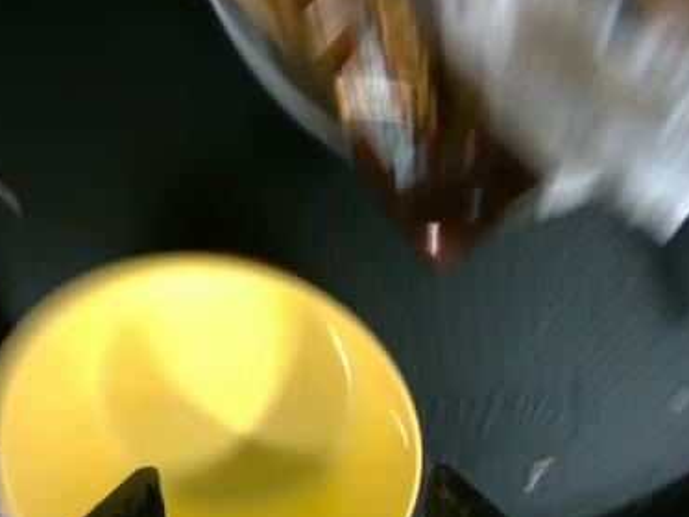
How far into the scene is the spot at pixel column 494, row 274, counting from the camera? 20.0 cm.
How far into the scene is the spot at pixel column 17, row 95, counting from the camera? 17.7 cm.
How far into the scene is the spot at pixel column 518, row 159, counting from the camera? 14.2 cm.
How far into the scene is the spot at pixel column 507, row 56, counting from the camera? 14.6 cm.
